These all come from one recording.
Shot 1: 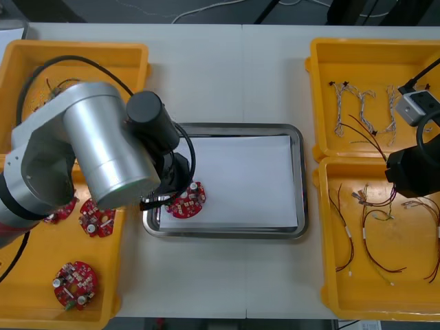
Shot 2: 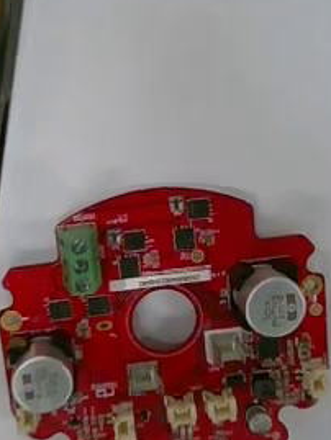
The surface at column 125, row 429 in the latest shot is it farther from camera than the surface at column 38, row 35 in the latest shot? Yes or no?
Yes
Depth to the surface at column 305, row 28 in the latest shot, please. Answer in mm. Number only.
166
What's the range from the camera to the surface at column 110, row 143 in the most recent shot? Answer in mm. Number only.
168
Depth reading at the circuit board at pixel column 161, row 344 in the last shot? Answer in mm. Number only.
187
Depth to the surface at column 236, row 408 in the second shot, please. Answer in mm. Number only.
182
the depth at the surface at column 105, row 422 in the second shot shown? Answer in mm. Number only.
183
